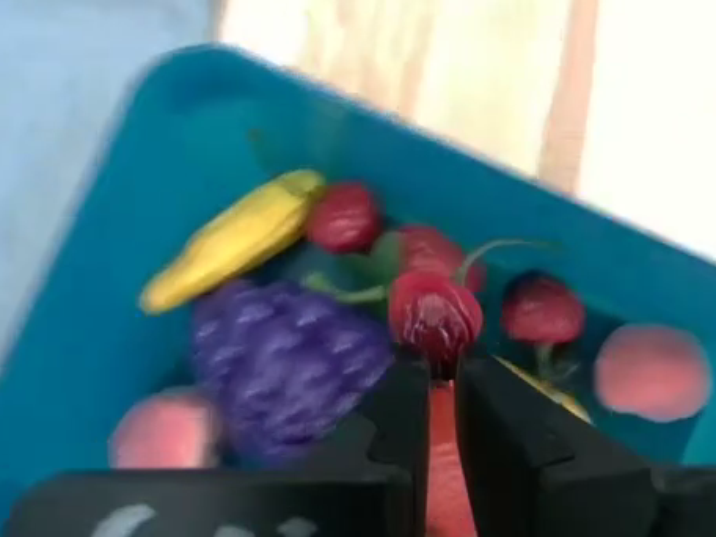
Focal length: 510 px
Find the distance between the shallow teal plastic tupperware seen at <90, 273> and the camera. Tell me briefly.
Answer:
11.9 centimeters, roughly.
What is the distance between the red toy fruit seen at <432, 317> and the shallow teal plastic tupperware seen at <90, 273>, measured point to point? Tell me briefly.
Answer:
Just about 7.8 centimeters.
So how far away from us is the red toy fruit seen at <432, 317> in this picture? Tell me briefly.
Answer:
It's about 11.1 centimeters away.
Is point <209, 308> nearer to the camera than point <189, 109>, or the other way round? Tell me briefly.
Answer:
Going with point <189, 109>.
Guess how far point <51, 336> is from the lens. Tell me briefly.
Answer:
11.6 centimeters from the camera.
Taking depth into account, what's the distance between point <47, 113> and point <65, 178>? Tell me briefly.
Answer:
Roughly 2.3 centimeters.
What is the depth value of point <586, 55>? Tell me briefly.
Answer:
Depth: 17.0 centimeters.
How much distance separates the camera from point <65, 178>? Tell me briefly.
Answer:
That's 18.0 centimeters.
